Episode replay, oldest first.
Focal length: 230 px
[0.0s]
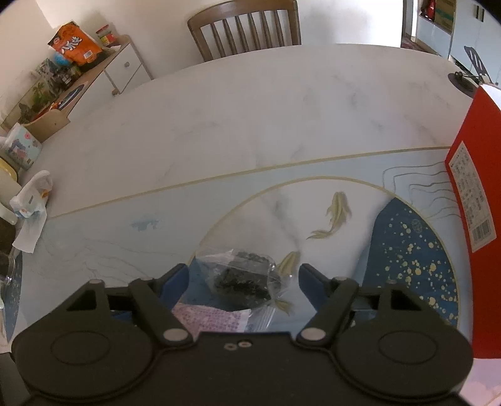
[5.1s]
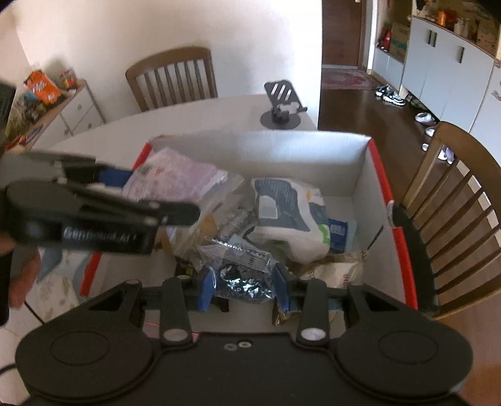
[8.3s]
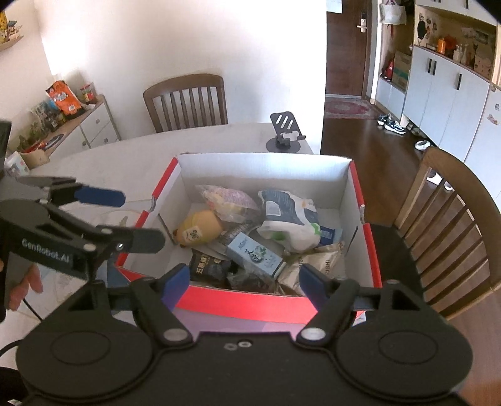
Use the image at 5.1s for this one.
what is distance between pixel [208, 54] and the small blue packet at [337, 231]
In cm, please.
101.3

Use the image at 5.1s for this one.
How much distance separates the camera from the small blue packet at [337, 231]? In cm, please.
27.3

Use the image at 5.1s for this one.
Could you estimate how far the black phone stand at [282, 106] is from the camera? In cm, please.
40.0

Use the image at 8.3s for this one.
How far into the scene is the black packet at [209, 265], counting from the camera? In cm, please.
30.3

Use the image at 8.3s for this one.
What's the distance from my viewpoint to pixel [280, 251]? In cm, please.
32.9

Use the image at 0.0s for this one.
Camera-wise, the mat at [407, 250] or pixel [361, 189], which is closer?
mat at [407, 250]

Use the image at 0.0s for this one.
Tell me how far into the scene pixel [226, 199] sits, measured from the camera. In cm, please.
22.5

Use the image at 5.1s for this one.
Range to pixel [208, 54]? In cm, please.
91.5

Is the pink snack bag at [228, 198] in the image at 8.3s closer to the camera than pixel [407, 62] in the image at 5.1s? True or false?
True

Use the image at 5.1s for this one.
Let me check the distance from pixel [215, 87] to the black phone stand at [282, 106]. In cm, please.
79.8

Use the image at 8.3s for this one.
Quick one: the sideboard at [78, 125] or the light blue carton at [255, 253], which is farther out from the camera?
sideboard

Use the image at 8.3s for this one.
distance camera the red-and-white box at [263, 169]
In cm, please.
35.3

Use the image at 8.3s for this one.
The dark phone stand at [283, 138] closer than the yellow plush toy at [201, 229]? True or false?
False

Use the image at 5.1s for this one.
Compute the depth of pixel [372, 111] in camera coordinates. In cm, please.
180.6

